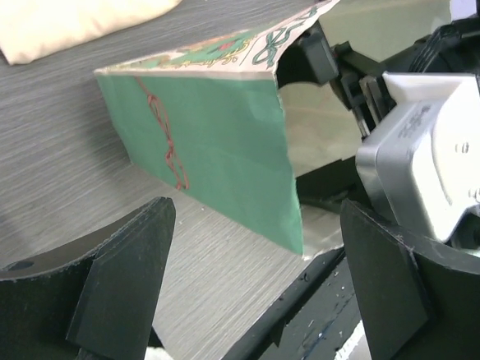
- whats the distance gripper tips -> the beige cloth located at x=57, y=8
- 342 mm
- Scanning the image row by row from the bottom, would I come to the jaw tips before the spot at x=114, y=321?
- no
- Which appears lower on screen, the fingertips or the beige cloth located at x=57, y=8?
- the fingertips
